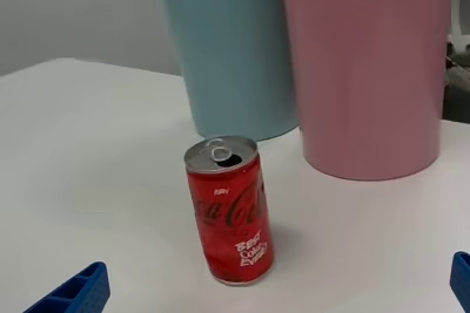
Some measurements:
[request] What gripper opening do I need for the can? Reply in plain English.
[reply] Side to side, the width of the can is about 0.052 meters.
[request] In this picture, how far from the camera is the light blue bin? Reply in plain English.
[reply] The distance from the camera to the light blue bin is 0.498 meters.
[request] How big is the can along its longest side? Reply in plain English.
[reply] The estimated length of the can is 0.111 meters.
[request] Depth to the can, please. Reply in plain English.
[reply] From where the picture was taken, the can is about 0.322 meters away.
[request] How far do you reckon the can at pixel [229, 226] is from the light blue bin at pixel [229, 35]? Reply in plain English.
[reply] The 3D distance between the can and the light blue bin comes to 0.248 meters.
